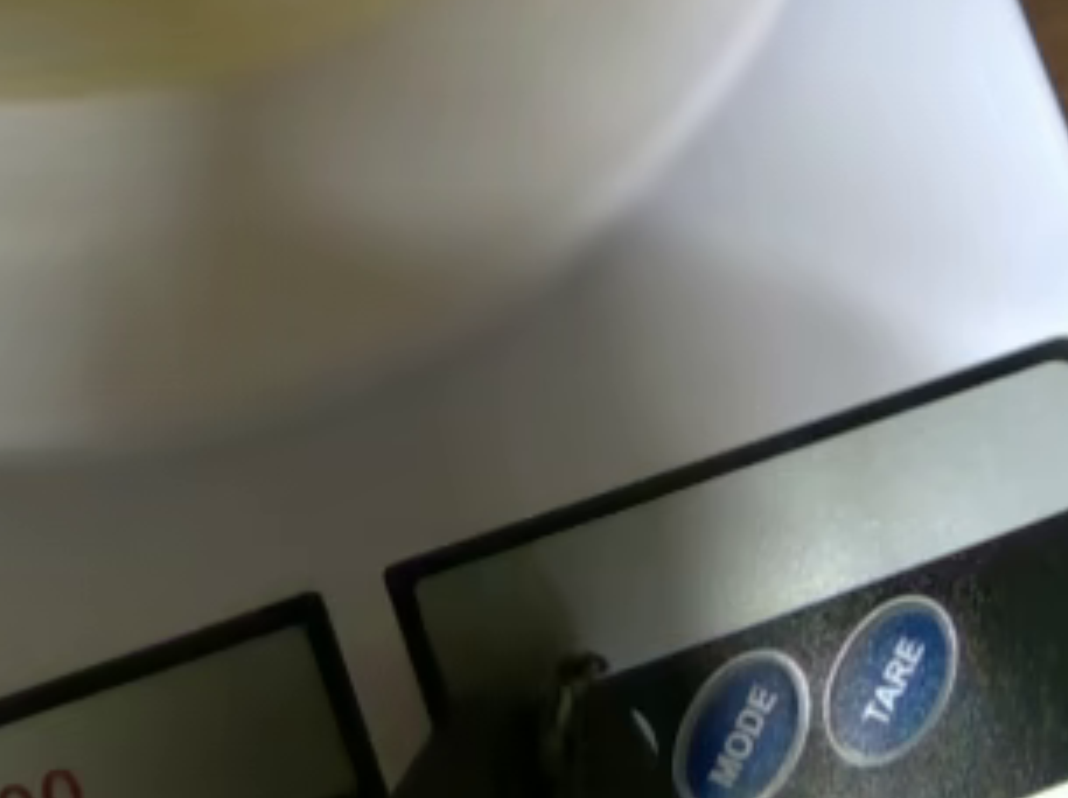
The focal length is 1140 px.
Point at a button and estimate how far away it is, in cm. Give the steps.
Location: (894, 680)
Opposite edges: (834, 737), (951, 620)
Size in the image = sqrt((951 - 834)^2 + (737 - 620)^2) = 165 px
Physical size: about 1.5 cm
Distance from the camera = focal length * physical size / size in the image = 1140 * 1.5 / 165 = 10.4 cm
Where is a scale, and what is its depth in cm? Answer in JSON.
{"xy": [975, 120], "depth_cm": 10.5}
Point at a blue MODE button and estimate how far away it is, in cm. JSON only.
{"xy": [744, 736], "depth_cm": 9.9}
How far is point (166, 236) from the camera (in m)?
0.09
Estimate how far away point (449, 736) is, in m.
0.08
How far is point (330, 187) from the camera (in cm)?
9.1
